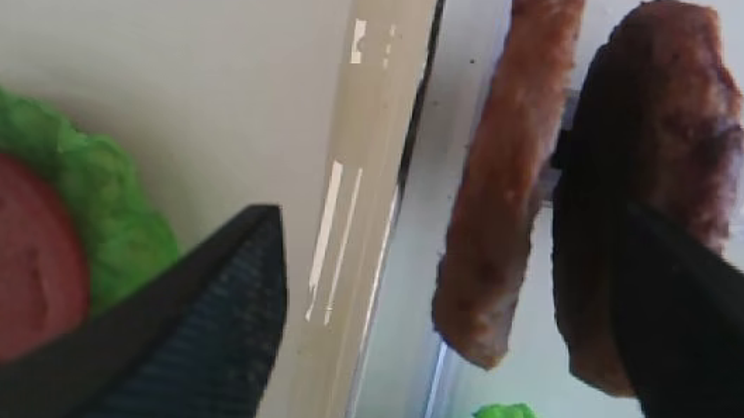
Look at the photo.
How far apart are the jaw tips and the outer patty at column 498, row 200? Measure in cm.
1.3
